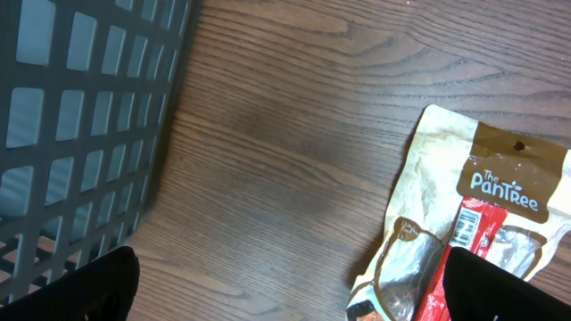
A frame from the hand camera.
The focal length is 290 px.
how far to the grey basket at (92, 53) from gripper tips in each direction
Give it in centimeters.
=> Move 9.3 centimetres to the left, 5.8 centimetres up and 7.7 centimetres forward.
